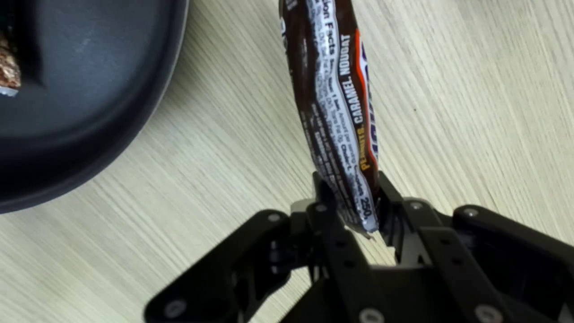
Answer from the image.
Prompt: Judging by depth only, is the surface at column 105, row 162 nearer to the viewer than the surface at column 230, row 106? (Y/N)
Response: Y

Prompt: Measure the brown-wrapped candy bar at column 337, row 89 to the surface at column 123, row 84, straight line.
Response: 150mm

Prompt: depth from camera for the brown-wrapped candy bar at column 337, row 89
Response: 133mm

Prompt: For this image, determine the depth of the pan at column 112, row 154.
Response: 174mm

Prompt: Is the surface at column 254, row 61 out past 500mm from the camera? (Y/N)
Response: N

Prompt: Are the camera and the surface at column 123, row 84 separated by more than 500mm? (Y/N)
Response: N

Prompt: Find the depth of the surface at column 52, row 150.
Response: 215mm

